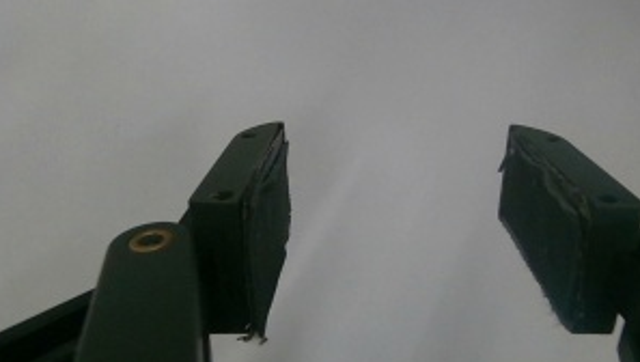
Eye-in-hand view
depth at the smooth tabletop located at [126, 39]:
0.187 metres
depth reading for point [414, 266]:
0.178 metres
point [22, 29] camera distance:
0.182 metres
less depth (point [578, 302] vs point [382, 80]):
Point [578, 302]
spatial distance point [35, 154] to the smooth tabletop located at [126, 39]:
0.053 metres
distance from camera to point [18, 164]:
0.168 metres
point [35, 154] depth estimate:
0.170 metres
